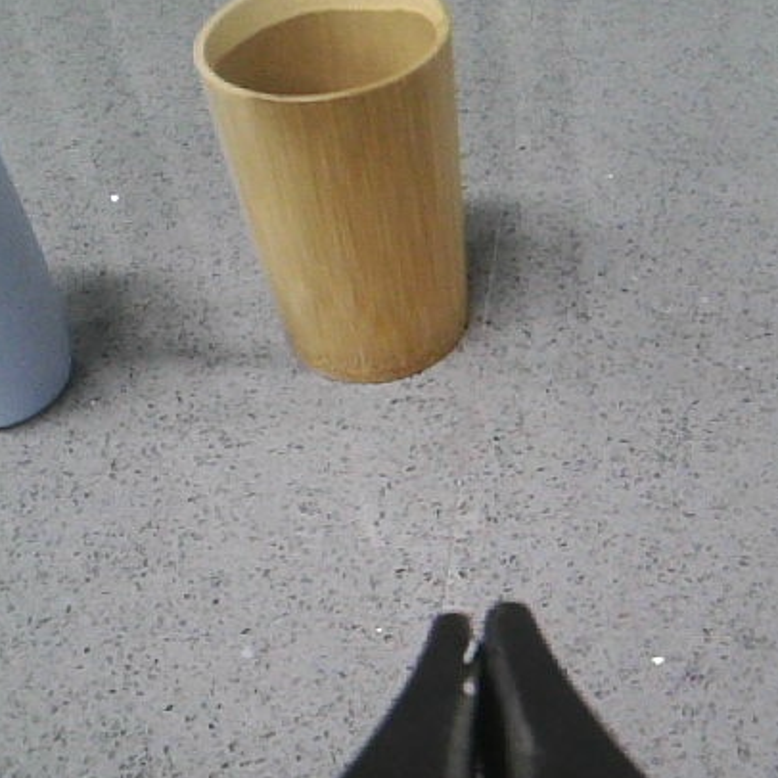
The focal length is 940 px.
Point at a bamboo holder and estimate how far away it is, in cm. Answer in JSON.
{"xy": [274, 62], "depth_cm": 33.7}
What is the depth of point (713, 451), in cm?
35.4
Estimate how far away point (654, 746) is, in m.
0.286
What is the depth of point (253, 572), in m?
0.329
